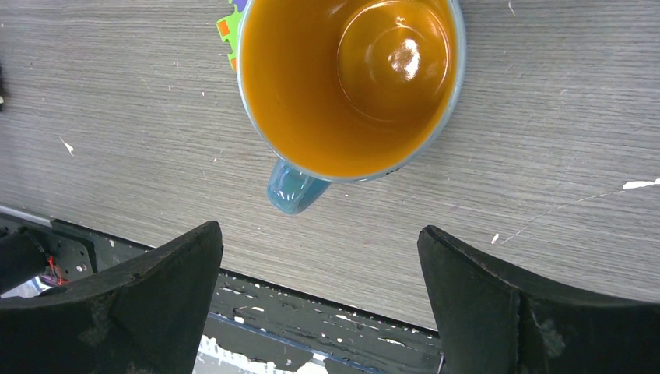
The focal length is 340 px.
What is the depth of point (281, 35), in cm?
14.3
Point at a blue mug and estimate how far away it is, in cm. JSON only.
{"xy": [377, 70], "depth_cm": 21.7}
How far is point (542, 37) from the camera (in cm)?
18.7
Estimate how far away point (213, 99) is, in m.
0.277
